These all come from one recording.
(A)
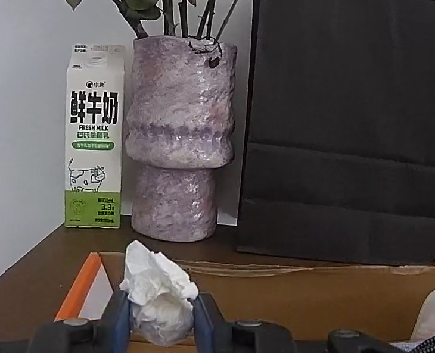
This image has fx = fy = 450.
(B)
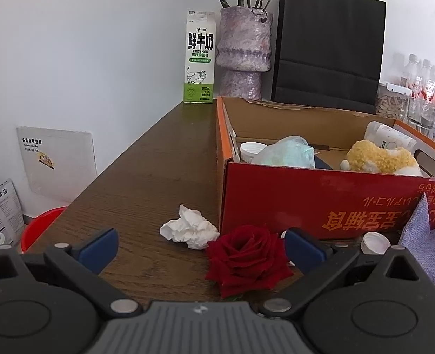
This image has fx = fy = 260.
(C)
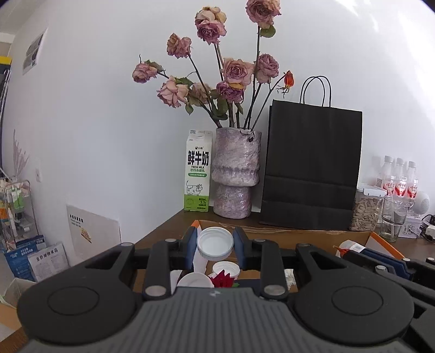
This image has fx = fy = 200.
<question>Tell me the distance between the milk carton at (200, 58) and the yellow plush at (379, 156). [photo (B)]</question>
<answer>About 0.461 metres.</answer>
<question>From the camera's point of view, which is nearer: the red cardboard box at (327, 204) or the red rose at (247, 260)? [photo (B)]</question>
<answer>The red rose.</answer>
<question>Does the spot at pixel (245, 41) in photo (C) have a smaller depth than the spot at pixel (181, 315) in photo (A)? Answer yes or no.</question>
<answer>No.</answer>
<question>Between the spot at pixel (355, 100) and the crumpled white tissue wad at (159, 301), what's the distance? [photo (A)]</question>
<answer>About 0.419 metres.</answer>
